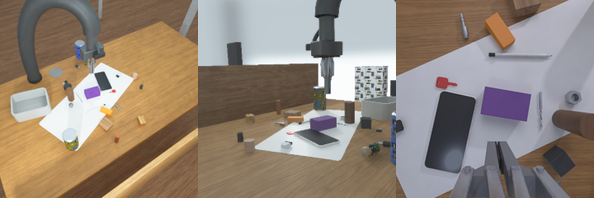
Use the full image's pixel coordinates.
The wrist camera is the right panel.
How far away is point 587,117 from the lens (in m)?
0.205

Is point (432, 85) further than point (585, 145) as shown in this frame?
No

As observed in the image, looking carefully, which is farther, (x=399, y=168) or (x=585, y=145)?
(x=585, y=145)

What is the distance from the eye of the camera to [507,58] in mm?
284

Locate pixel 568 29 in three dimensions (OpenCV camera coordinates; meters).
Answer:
(0.159, -0.151, 0.294)

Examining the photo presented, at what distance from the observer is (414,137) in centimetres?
27.0

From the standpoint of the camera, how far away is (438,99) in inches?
10.51

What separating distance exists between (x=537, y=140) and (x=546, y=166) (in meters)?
0.058

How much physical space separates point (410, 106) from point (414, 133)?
5.7 cm

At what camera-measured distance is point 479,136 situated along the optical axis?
0.279 metres

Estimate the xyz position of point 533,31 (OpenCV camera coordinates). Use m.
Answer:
(0.083, -0.144, 0.288)

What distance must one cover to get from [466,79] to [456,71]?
2.7cm

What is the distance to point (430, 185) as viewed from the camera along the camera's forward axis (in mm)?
271

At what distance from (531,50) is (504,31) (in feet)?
0.230

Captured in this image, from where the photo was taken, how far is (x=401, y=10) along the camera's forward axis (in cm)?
27.1

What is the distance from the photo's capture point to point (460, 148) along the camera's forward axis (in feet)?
0.879

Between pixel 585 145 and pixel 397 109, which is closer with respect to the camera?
pixel 397 109
